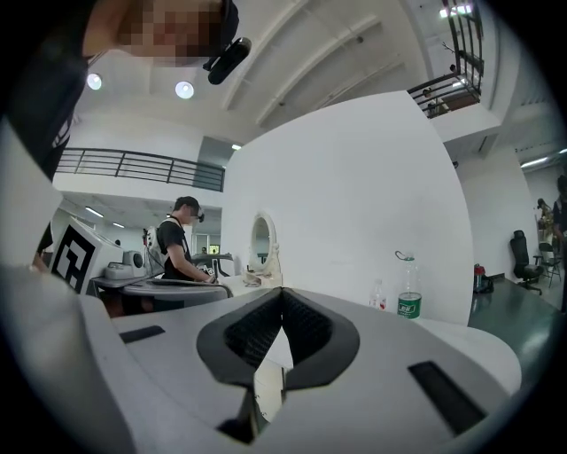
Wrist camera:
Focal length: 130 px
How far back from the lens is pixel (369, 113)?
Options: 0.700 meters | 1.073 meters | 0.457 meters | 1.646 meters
0.700 meters
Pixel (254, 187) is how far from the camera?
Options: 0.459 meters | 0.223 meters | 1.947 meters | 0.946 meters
1.947 meters
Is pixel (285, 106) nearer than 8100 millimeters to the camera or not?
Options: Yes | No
Yes
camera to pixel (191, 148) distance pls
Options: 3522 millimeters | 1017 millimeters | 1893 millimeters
3522 millimeters
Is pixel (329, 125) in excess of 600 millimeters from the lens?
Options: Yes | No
Yes
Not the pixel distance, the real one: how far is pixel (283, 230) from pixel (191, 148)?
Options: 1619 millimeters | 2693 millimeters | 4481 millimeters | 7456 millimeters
4481 millimeters
